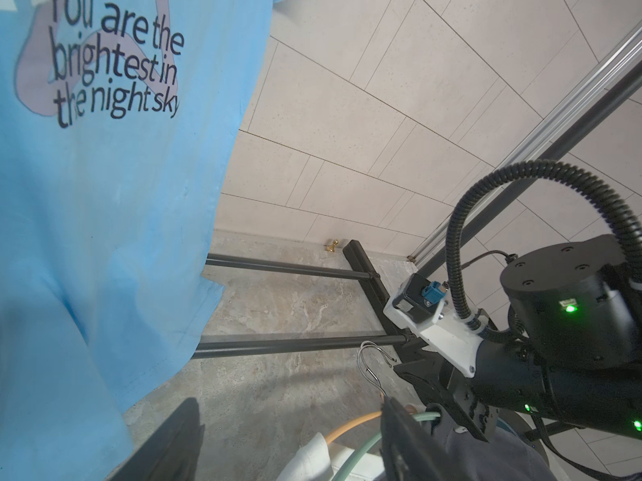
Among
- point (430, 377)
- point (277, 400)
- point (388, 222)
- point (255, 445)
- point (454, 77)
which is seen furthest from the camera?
point (388, 222)

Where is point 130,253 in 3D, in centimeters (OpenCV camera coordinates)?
(-21.1, 1.4, 27.6)

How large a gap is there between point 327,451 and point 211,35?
373 millimetres

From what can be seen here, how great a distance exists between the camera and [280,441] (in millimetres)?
329

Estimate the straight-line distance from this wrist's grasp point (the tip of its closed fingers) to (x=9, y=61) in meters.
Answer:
0.194

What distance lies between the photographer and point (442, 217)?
856 mm

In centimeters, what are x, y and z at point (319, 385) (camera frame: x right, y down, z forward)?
(-0.4, 21.3, 41.5)

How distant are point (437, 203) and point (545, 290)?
25.80 inches

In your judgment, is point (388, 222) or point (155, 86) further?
point (388, 222)

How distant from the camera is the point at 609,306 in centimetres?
17.5

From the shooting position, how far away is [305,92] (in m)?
0.449

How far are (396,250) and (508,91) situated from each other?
444 millimetres

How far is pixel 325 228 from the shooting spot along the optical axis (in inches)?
27.32

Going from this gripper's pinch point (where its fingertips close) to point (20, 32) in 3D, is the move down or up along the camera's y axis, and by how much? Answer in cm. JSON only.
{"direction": "up", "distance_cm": 14.6}

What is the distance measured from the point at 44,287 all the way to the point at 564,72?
922 millimetres

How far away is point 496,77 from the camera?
1.919 feet

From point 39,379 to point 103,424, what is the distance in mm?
76

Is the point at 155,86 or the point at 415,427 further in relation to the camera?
the point at 155,86

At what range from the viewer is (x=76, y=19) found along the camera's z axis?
0.457 feet

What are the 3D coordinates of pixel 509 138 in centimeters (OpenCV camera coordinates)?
(45.5, -23.1, 72.5)

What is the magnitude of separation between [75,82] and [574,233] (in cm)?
89.6

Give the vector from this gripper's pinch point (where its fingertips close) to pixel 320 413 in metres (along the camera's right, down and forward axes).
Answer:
(0.008, 0.181, 0.291)

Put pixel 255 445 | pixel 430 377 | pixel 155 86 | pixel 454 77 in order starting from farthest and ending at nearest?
pixel 454 77
pixel 255 445
pixel 430 377
pixel 155 86

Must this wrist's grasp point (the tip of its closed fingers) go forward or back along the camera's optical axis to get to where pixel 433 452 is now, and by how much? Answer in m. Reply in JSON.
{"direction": "back", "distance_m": 0.024}

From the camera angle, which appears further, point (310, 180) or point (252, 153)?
point (310, 180)

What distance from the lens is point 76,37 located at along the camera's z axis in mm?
143

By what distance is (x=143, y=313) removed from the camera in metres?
0.278
